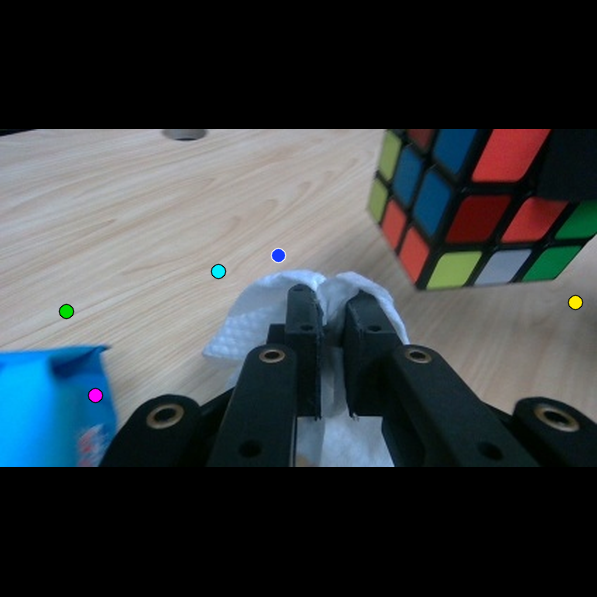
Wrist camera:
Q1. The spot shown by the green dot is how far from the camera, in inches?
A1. 7.0 in

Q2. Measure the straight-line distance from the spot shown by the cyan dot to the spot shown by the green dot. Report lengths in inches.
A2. 3.6 in

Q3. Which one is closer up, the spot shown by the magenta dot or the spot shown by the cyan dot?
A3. The spot shown by the magenta dot

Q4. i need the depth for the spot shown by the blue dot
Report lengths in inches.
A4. 8.9 in

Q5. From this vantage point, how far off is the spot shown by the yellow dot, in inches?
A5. 9.0 in

